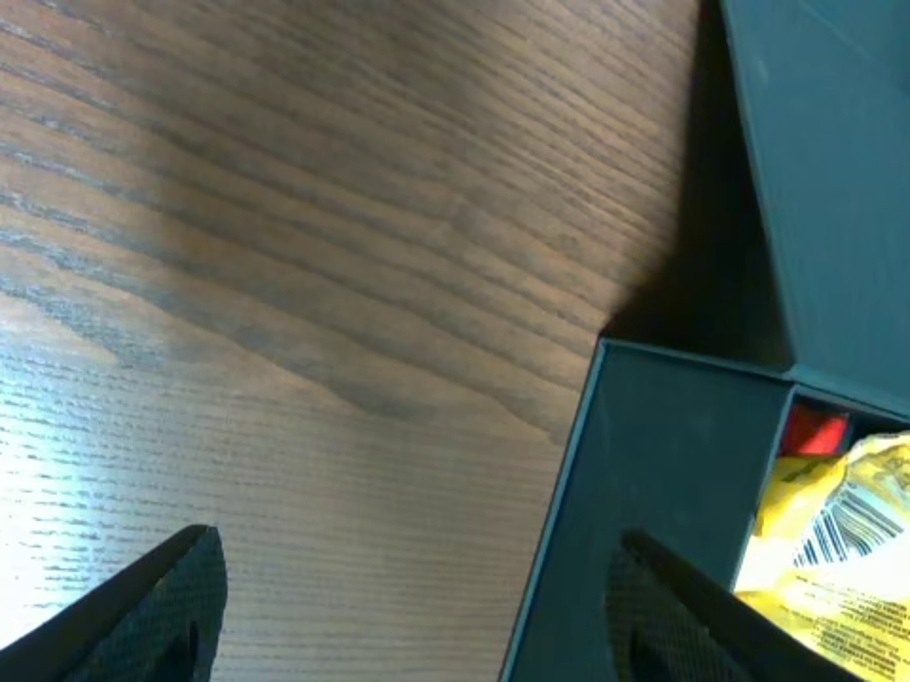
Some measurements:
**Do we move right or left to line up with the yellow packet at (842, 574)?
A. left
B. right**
B. right

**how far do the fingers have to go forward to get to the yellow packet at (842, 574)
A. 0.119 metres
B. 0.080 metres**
B. 0.080 metres

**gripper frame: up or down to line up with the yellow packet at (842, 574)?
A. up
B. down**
B. down

